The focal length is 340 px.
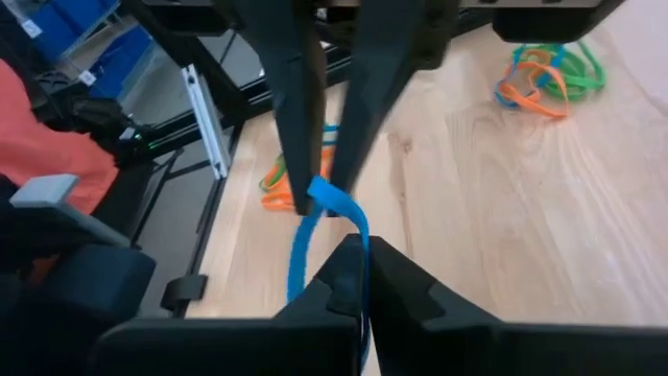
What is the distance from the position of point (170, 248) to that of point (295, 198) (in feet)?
6.315

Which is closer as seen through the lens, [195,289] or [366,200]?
[366,200]

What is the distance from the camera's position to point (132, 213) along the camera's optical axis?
2.082m

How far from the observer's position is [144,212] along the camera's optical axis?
7.054ft

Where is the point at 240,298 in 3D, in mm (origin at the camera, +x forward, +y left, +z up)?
(312, 87, -101)

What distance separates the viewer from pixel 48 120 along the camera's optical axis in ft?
1.765

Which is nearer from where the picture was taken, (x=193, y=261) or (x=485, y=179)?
(x=485, y=179)

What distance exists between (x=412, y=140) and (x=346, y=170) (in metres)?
0.236

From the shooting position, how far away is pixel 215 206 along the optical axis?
417 mm

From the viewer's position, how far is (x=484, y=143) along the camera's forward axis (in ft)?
0.951

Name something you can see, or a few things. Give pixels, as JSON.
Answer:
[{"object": "blue rubber band", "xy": [335, 196]}]

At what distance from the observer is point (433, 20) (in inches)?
4.04

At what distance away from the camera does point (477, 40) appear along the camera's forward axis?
376 millimetres

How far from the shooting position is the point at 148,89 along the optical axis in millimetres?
3170

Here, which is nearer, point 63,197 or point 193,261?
point 193,261

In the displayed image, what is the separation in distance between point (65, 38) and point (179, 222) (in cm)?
200.9

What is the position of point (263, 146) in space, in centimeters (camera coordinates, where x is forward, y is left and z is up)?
(44.7, 9.4, 5.6)

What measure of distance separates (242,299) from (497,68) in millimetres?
334
